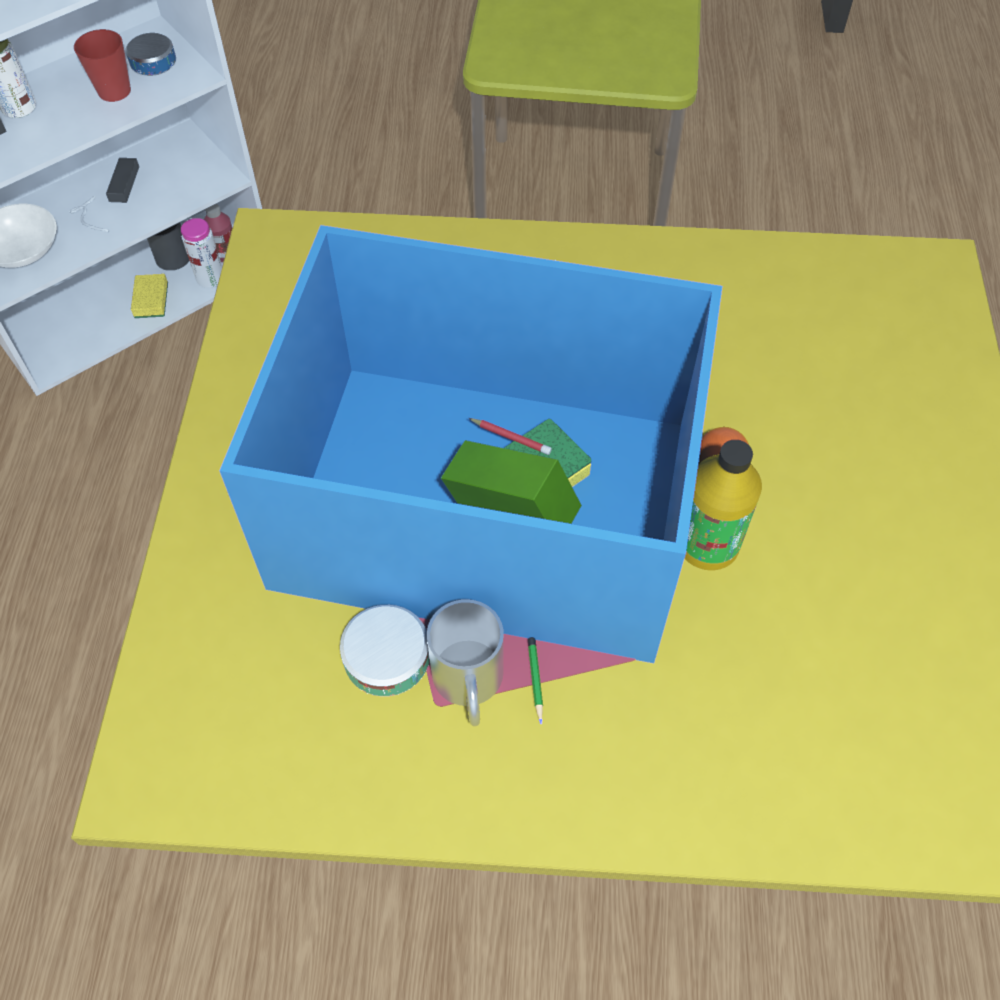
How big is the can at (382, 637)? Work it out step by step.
Real size ≈ 8.9 cm
Edges: (379, 605), (389, 695)
Apparent size = sqrt((389 - 379)^2 + (695 - 605)^2) = 91 px
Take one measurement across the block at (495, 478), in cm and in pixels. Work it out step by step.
Real size ≈ 12.9 cm
Edges: (447, 469), (576, 495)
Apparent size = sqrt((576 - 447)^2 + (495 - 469)^2) = 132 px
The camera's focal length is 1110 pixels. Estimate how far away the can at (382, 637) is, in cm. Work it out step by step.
Distance = focal length * real size / apparent size = 1110 * 8.9 / 91 = 108.6 cm
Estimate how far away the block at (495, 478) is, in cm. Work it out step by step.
Distance = focal length * real size / apparent size = 1110 * 12.9 / 132 = 108.5 cm
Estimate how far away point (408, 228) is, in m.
1.411
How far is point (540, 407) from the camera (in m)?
1.256
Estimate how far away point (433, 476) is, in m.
1.207
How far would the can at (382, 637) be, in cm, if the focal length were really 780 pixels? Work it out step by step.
Distance = focal length * real size / apparent size = 780 * 8.9 / 91 = 76.3 cm
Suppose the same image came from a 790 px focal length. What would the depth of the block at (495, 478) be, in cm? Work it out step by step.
Distance = focal length * real size / apparent size = 790 * 12.9 / 132 = 77.2 cm
